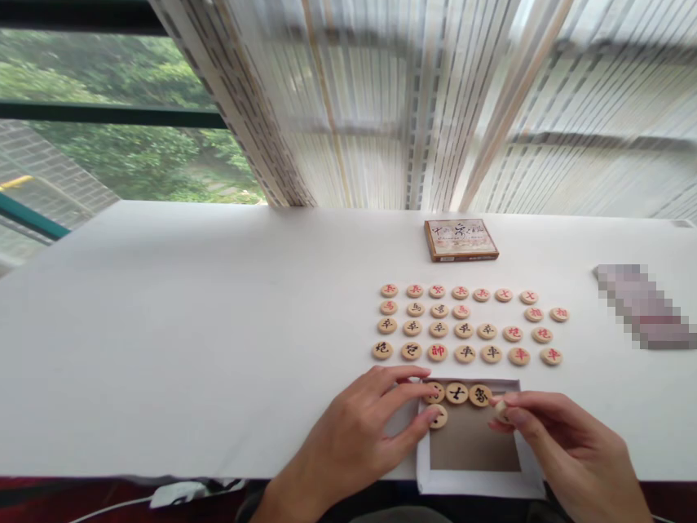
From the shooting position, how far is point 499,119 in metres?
0.306

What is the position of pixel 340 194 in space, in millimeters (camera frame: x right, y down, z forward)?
(-13, -193, 565)

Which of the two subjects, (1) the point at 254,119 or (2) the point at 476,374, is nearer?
(2) the point at 476,374

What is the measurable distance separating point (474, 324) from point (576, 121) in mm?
453

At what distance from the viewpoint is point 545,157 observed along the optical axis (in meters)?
0.386

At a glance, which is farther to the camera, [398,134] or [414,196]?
[414,196]

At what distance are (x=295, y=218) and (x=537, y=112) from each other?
0.515 m

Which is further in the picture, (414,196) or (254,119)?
(414,196)

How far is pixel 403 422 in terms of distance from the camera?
0.843 ft

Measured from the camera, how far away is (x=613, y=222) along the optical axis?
0.445 m

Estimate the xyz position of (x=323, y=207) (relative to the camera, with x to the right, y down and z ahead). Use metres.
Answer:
(-0.051, -0.163, 0.601)

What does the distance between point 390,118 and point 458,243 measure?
28.7 centimetres

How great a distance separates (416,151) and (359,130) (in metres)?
0.105

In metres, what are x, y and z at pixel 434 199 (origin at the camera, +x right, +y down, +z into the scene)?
(0.175, -0.169, 0.490)

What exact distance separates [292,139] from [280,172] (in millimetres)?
76

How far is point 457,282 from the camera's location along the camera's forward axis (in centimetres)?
37.9

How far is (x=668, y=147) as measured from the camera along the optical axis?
307 mm

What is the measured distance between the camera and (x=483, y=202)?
0.500m

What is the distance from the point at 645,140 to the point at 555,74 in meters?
0.246

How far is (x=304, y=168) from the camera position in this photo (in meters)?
0.513

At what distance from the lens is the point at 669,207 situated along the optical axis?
40.1cm
